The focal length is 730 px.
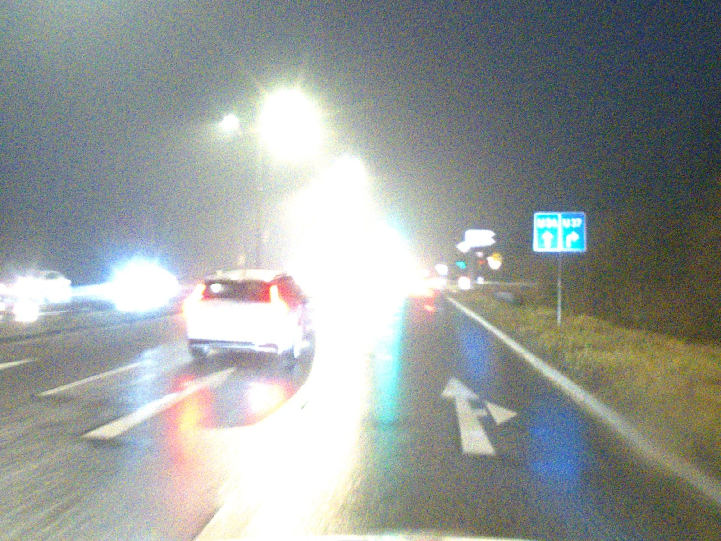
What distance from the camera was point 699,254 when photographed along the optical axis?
1825 cm

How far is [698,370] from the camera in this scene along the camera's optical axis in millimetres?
9988

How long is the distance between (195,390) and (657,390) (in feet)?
18.1

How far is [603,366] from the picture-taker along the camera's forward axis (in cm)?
1070

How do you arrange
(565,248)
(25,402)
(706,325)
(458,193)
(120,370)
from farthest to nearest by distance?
(458,193) > (706,325) > (565,248) > (120,370) > (25,402)

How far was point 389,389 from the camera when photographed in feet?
32.0

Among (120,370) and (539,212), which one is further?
(539,212)

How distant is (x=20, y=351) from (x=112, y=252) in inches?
2431

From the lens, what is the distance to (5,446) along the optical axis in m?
6.17

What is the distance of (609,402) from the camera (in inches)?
339

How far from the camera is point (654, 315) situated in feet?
58.9

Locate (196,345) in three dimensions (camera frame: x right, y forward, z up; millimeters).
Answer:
(-2474, 10963, -1083)

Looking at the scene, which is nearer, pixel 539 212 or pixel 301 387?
pixel 301 387

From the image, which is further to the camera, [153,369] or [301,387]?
[153,369]

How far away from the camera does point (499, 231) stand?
68222 mm

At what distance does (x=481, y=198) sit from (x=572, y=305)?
42246 millimetres

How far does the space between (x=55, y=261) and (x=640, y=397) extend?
60.7 meters

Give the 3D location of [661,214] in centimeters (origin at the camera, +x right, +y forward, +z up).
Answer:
(1116, 2718, 196)

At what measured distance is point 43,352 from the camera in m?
12.5

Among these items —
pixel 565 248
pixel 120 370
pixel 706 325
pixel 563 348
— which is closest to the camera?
pixel 120 370

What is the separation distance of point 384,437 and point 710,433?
2878 millimetres

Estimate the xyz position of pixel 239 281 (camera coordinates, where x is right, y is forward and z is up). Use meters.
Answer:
(-1.86, 11.24, -0.16)

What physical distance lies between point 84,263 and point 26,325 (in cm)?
5424
